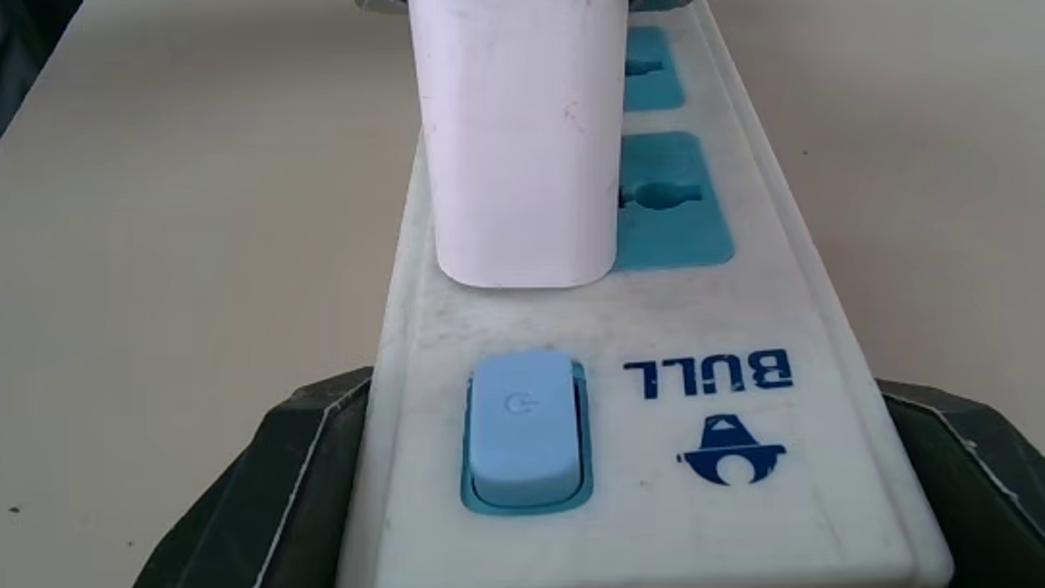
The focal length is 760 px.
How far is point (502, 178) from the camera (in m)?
0.087
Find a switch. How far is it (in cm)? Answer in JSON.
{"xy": [521, 454], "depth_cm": 7.4}
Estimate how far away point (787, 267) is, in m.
0.097
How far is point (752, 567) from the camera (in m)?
0.067
